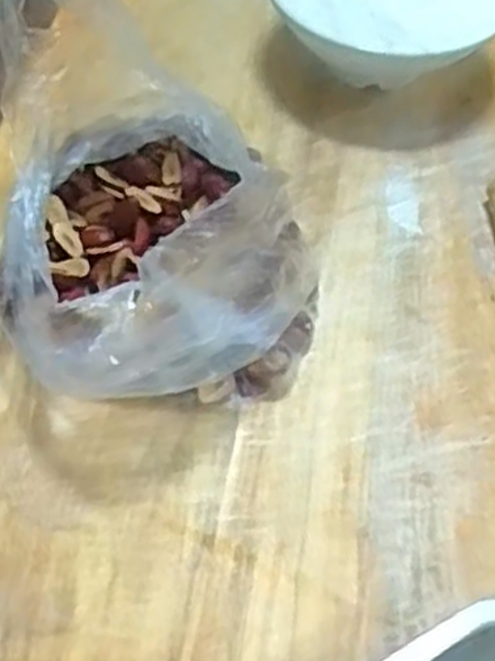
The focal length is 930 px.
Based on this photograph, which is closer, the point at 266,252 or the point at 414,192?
the point at 266,252

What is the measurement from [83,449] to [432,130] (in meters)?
0.405

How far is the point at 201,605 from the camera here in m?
0.520

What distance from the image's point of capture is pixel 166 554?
537 mm

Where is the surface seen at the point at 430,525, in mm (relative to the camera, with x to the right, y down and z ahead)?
(106, 113, 563)

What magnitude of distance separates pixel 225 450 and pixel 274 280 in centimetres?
11.0

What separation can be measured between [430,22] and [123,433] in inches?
15.65

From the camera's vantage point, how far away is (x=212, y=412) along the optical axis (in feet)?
1.953

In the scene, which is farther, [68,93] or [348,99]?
[348,99]

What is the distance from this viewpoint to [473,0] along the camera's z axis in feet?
2.412

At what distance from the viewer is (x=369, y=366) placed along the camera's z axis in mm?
629

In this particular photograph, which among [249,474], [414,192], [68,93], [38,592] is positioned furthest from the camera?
[414,192]

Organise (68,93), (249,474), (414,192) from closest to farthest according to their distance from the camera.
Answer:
(249,474)
(68,93)
(414,192)

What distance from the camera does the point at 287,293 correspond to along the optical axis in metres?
0.595

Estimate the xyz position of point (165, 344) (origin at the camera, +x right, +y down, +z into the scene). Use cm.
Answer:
(-4.6, 0.8, 51.6)

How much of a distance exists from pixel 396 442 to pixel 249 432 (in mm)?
91

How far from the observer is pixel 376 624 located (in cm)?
52.2

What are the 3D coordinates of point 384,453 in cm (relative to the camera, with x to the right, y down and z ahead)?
(8.4, 7.5, 58.9)

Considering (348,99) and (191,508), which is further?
(348,99)

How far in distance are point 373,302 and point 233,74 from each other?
0.273m

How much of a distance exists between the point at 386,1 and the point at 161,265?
35.7cm

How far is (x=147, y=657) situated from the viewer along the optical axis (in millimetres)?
501

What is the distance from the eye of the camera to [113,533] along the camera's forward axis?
0.541m
